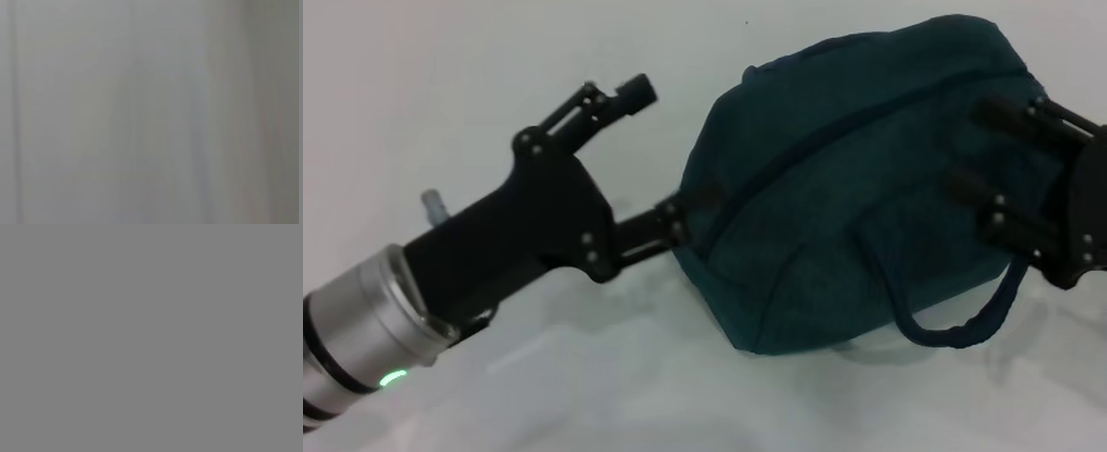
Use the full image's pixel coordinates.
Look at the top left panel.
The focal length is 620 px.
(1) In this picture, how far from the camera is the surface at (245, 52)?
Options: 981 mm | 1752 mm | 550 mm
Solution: 1752 mm
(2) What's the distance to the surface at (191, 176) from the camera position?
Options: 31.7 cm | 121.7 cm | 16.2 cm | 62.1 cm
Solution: 121.7 cm
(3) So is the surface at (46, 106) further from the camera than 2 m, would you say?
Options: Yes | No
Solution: No
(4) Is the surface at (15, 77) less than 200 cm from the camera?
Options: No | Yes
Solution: Yes
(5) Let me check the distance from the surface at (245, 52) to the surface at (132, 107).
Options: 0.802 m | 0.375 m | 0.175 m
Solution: 0.802 m
